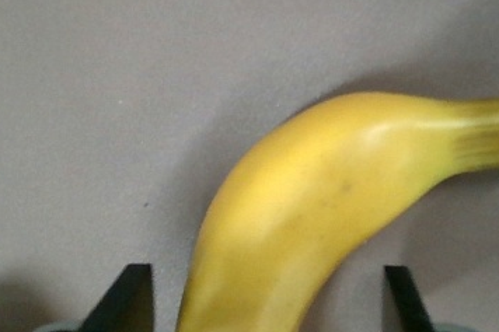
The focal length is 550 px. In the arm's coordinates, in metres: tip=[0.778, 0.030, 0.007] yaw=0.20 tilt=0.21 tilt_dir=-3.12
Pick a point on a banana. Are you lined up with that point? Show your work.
Banana: at (309, 194)
Going straight down, the gripper lands at: (266, 306)
Gap right in the picture ~ 0.020 m
Gap up in the picture ~ 0.041 m
Picture right, in the arm's axes = (cos(yaw), sin(yaw)) = (cos(0.20), sin(0.20)) = (0.980, 0.199)
Picture up, in the arm's axes = (-sin(yaw), cos(yaw)) = (-0.199, 0.980)
Move = gap right * picture right + gap up * picture up = 0.020 * (0.980, 0.199) + 0.041 * (-0.199, 0.980) = (0.011, 0.044) m
New position = tip + move = (0.778, 0.030) + (0.011, 0.044) = (0.789, 0.074) m
Distance to move = sqrt(0.011**2 + 0.044**2) = 0.045 m
Lined up (within 0.02 m)? 0.045 >= 0.02, so no
